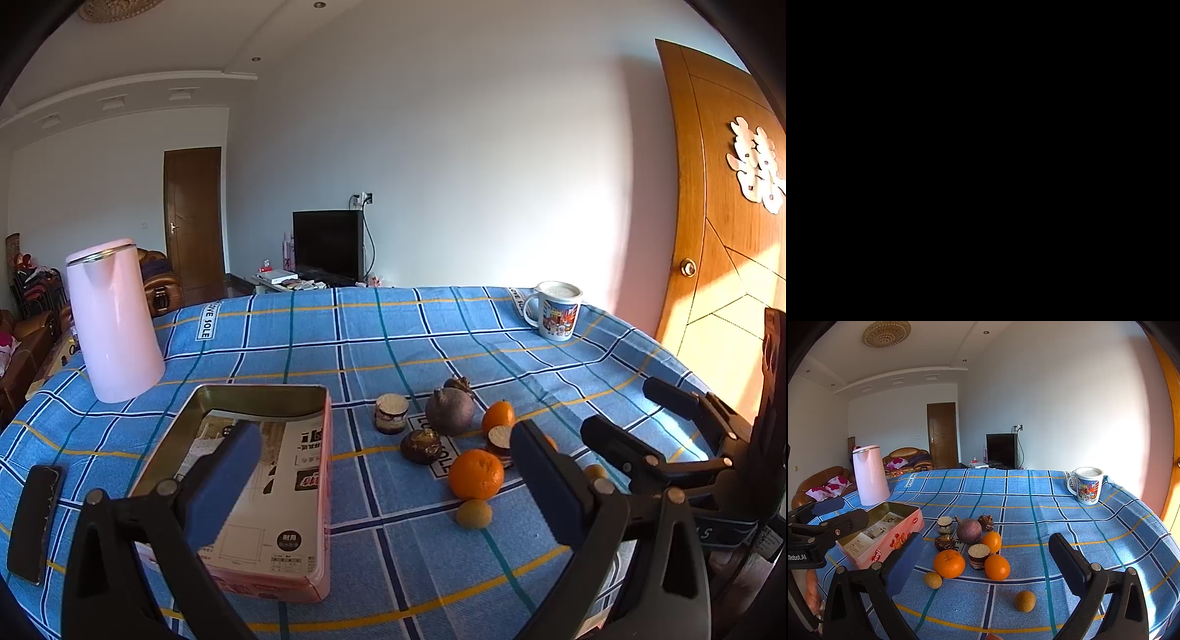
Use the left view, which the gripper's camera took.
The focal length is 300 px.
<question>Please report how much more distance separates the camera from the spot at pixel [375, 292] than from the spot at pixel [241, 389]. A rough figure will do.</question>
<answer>27 cm</answer>
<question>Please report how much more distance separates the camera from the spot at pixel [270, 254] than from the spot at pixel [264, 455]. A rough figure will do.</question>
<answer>261 cm</answer>
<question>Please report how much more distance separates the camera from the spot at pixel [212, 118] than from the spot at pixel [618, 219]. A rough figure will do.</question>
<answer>204 cm</answer>
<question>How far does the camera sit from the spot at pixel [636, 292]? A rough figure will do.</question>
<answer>87 cm</answer>
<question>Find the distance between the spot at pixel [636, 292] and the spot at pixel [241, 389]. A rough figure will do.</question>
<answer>131 cm</answer>
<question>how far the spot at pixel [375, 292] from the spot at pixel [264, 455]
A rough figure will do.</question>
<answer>37 cm</answer>
